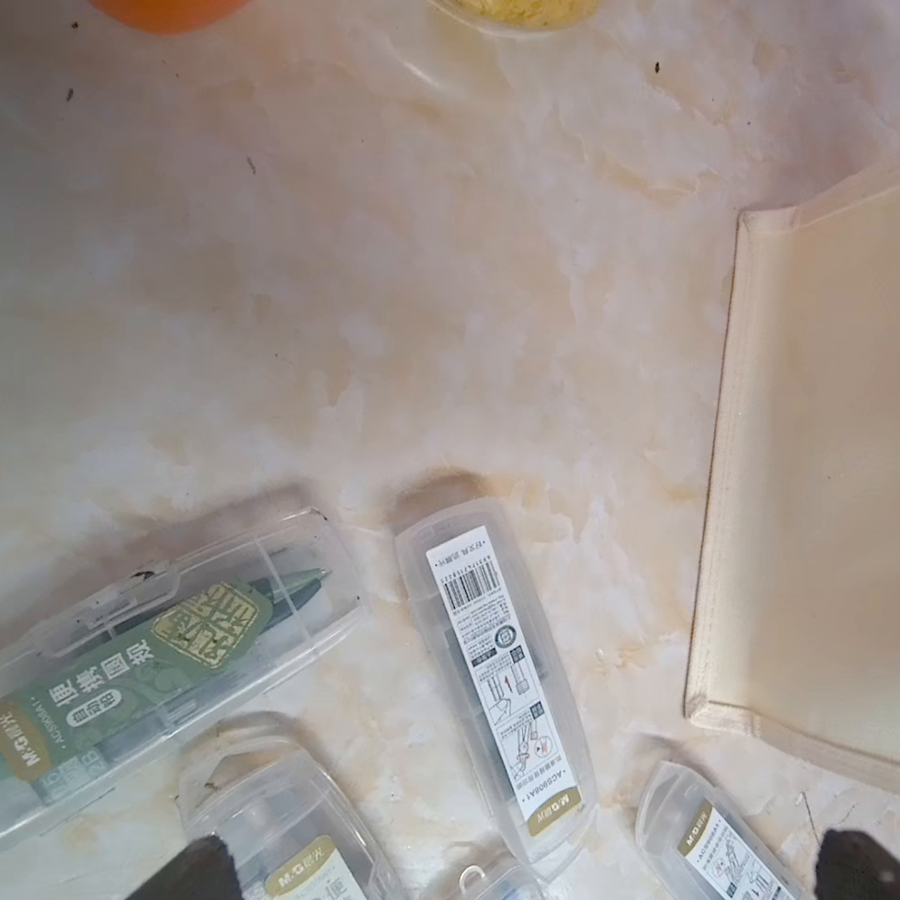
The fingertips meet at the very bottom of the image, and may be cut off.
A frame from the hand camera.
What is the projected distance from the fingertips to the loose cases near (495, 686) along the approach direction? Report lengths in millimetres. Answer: 114
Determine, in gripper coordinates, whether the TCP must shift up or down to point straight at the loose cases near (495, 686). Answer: down
